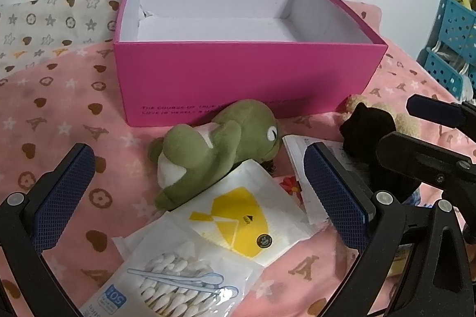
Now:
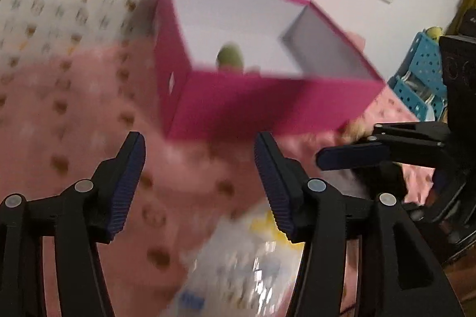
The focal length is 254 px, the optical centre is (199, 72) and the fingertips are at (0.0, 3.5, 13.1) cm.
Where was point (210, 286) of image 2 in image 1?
[134, 285]
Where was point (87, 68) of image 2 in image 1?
[69, 66]
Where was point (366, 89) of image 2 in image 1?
[365, 55]
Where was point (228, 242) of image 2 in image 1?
[163, 236]
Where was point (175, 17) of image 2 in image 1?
[125, 6]
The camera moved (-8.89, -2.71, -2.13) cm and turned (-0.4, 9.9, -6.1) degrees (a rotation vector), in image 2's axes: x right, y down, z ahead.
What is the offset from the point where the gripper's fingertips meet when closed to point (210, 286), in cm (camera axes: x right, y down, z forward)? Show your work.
Match in image 1: (134, 285)
Lens distortion: too large to triangulate
Depth by eye ~ 13.2 cm
Right of the camera ~ 0.8 cm
Down from the camera ~ 15.1 cm
Offset = (right, down, depth) - fingertips = (0.8, 15.1, 13.2) - (0.0, 3.5, 13.1) = (0.8, 11.6, 0.1) cm
Between the fingers? no
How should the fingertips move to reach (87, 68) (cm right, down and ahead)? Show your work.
Match in image 1: (69, 66)
Lens distortion: too large to triangulate
Depth by eye ~ 31.2 cm
Right of the camera ~ -14.9 cm
Down from the camera ~ -0.5 cm
Offset = (right, down, depth) - fingertips = (-14.9, -0.5, 31.2) - (0.0, 3.5, 13.1) = (-14.9, -4.0, 18.1) cm
Between the fingers? no
